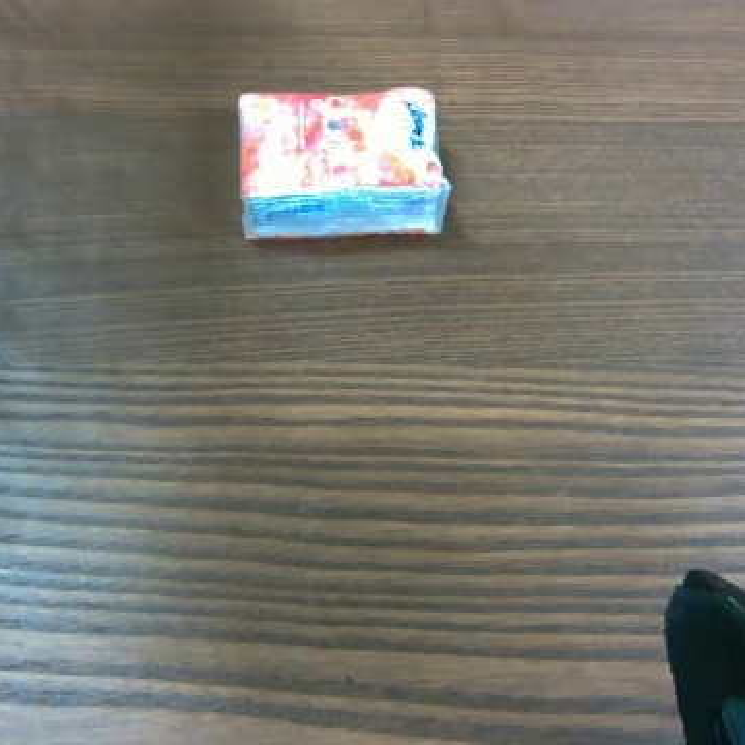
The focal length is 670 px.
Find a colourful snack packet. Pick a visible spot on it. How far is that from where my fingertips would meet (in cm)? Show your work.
Where the fingertips would meet: at (322, 611), depth ≈ 9.5 cm
Colourful snack packet: at (340, 152), depth ≈ 23.8 cm
Forward = object depth - fingertip depth = 23.8 - 9.5 = 14.3 cm
Right of the fingertips ≈ 0.5 cm
Down from the fingertips ≈ -11.2 cm
Total distance = sqrt(forward^2 + right^2 + down^2) = sqrt(14.3^2 + 0.5^2 + (-11.2)^2) = 18.2 cm
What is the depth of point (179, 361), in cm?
23.4
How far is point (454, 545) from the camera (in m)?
0.210
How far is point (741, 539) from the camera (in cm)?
21.4
